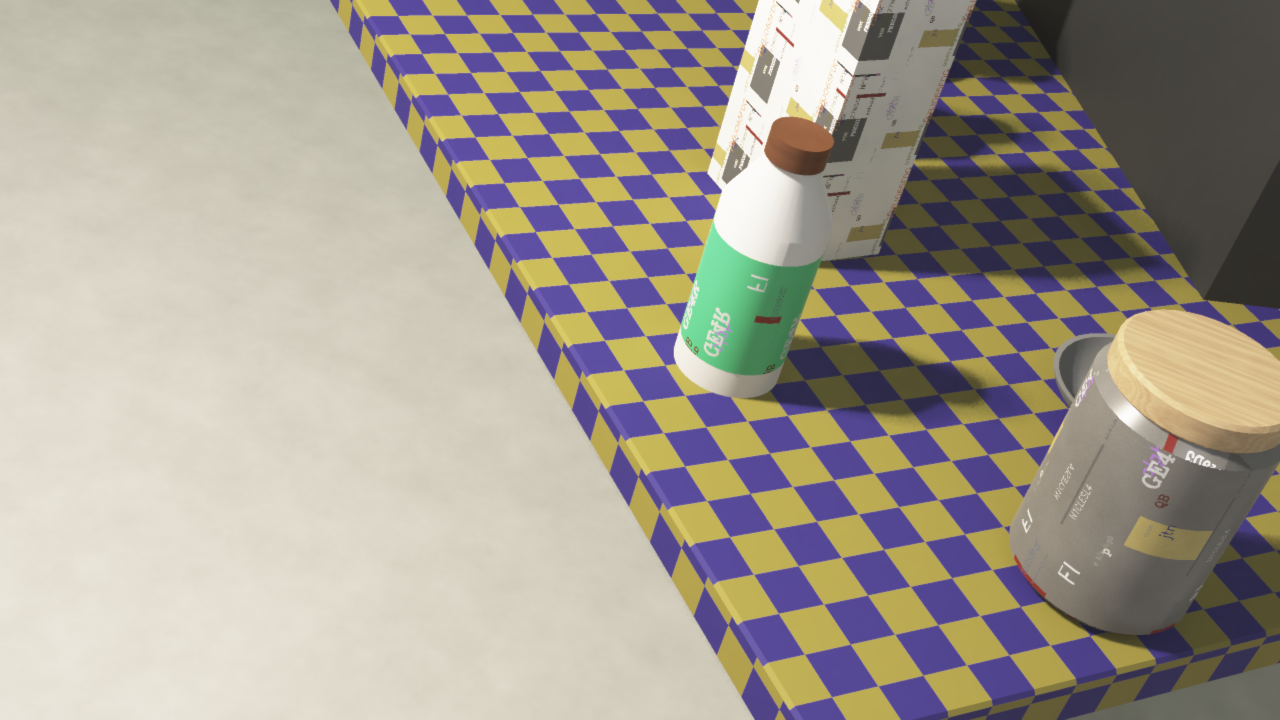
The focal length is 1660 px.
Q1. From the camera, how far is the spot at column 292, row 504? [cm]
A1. 154

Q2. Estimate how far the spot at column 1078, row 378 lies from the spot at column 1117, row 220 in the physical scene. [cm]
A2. 20

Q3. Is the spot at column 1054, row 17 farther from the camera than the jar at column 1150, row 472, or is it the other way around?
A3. spot at column 1054, row 17

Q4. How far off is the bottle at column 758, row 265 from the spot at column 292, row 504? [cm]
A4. 87

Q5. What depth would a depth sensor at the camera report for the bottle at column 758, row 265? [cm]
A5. 78

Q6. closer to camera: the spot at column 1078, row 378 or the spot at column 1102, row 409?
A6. spot at column 1102, row 409

